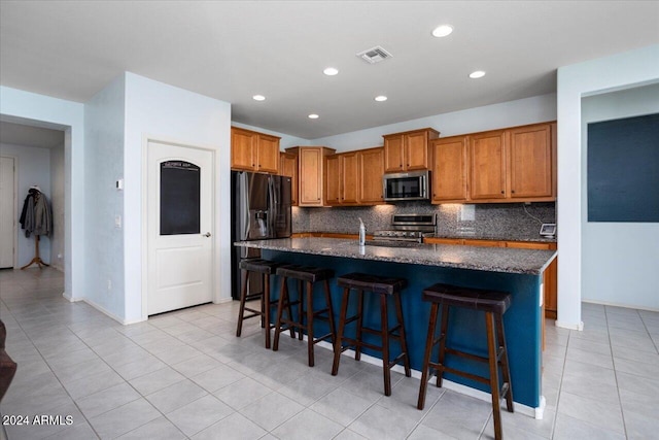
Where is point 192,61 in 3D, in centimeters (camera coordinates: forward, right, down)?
(322, -132, -152)

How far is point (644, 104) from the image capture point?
3.98 metres

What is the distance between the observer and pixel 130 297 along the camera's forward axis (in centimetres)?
356

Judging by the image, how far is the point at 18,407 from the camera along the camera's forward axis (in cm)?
200

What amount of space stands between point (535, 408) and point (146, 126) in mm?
4164

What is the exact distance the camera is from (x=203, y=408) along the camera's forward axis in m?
2.01

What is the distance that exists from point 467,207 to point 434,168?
0.75m

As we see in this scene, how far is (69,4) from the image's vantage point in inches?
92.7

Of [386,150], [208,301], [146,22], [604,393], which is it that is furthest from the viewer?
[386,150]

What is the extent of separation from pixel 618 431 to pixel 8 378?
2.70m

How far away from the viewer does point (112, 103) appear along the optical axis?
147 inches

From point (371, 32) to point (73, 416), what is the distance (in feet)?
10.9

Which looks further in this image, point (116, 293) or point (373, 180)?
point (373, 180)

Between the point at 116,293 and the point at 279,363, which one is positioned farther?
the point at 116,293

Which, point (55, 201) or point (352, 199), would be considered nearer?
point (352, 199)

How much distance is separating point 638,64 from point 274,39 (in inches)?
130

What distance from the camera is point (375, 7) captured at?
2406 mm

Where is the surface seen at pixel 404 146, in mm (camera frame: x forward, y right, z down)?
(5078, 1130, -1107)

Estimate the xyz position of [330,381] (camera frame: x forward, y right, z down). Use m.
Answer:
(2.33, 0.00, 1.12)

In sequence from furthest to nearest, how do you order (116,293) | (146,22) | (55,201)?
(55,201) → (116,293) → (146,22)

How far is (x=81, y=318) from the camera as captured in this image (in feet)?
12.2

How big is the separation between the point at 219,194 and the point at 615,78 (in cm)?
440

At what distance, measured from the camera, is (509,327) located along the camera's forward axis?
2.00 metres
